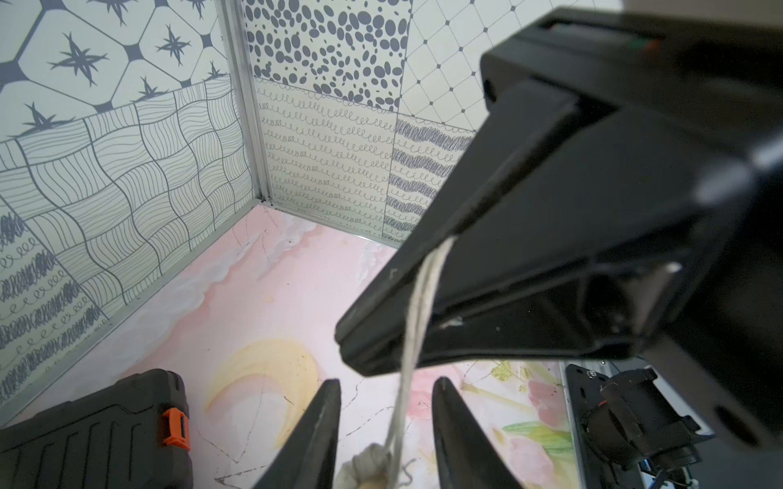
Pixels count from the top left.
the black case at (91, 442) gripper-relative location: Left: 295 mm; down: 206 mm; forward: 96 mm
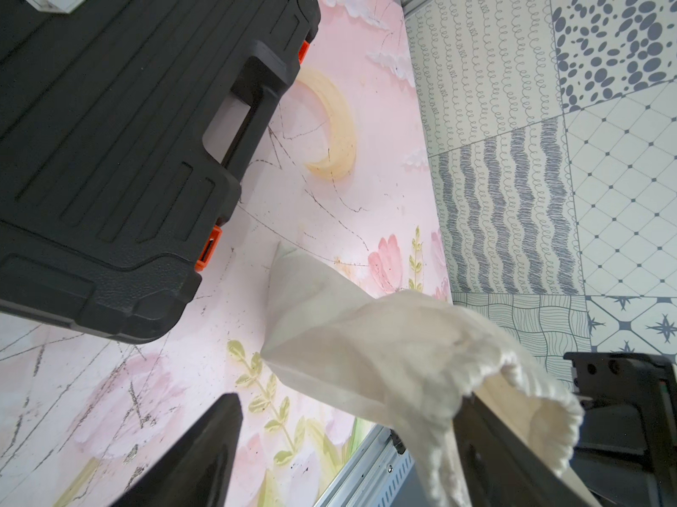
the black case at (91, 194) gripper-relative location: Left: 143 mm; up: 40 mm; forward: 93 mm
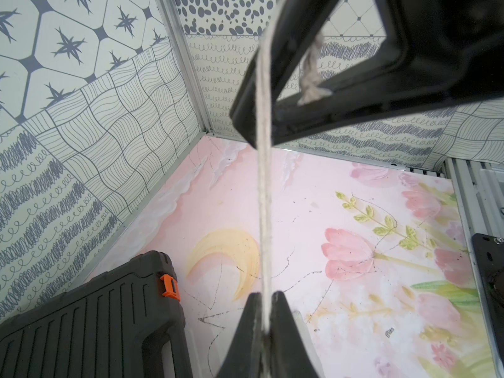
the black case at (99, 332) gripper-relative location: Left: 240 mm; down: 228 mm; forward: 119 mm
